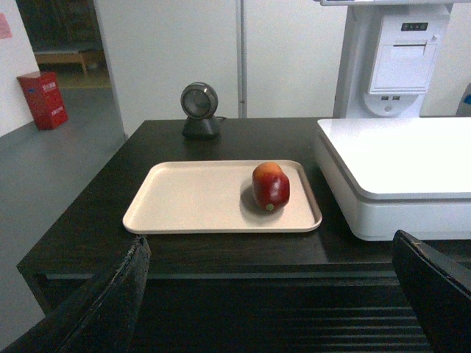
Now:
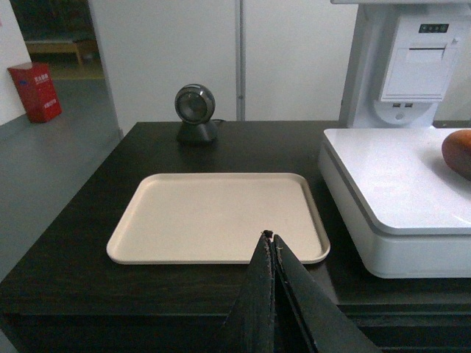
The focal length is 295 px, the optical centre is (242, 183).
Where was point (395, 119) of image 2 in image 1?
[384, 111]
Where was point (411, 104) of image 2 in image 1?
[399, 97]
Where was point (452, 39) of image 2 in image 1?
[431, 36]
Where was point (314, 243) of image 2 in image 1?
[308, 215]
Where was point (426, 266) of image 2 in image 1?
[405, 229]
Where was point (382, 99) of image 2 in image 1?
[371, 92]
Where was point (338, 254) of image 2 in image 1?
[329, 224]
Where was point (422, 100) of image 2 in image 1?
[407, 92]
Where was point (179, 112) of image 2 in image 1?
[184, 108]
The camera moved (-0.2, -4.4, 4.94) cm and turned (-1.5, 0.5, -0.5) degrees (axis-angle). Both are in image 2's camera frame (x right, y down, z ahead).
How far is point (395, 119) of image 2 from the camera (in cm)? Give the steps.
Same point in image 1: (384, 111)
Lens distortion: small
With the camera's turn undone = (384, 111) rotated by (1.5, -0.5, 0.5) degrees = (382, 104)
Disparity in y = 104 - 119 = -15 px
Pixels from centre = 104 - 183 = -79 px
Depth = (focal length × move down - pixels from centre × move ahead) / disparity = (295 × (-4.4) - (-79) × 4.94) / (-15) = (-1298 - (-390.26)) / (-15) = -907.74 / (-15) = 60.5 cm
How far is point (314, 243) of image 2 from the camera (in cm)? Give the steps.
Same point in image 1: (308, 215)
Lens distortion: small
With the camera's turn undone = (308, 215) rotated by (1.5, -0.5, 0.5) degrees = (305, 208)
Disparity in y = 208 - 243 = -35 px
Pixels from centre = 208 - 183 = 25 px
Depth = (focal length × move down - pixels from centre × move ahead) / disparity = (295 × (-4.4) - 25 × 4.94) / (-35) = (-1298 - 123.5) / (-35) = -1421.5 / (-35) = 40.6 cm
